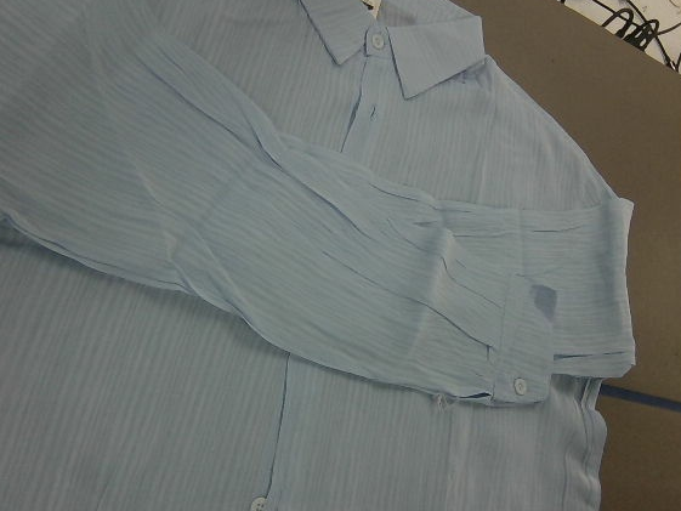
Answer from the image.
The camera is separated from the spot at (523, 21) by 574 mm.
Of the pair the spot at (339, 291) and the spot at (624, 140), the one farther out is the spot at (624, 140).
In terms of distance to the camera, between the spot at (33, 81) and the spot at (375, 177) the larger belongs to the spot at (375, 177).
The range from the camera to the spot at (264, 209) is 394 mm.
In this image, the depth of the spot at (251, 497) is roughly 348 mm.
